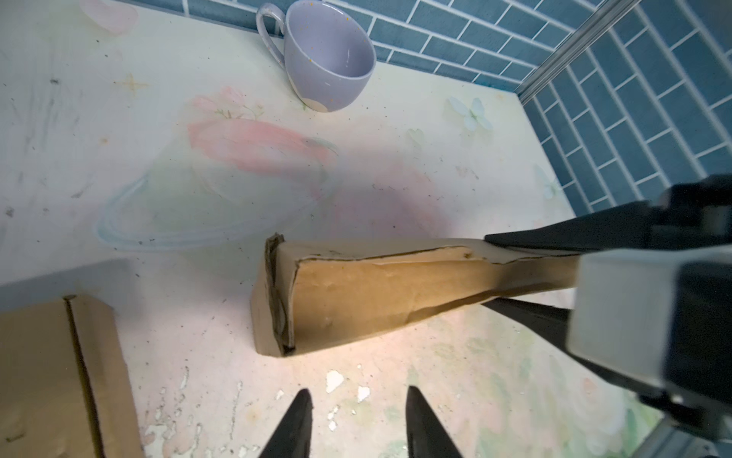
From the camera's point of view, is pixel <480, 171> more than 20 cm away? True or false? True.
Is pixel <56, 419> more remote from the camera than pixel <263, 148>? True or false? False.
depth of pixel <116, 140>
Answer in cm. 26.3 cm.
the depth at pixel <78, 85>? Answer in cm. 26.6 cm.
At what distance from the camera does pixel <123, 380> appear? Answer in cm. 19.4 cm.
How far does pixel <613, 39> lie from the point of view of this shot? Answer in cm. 55.2 cm.
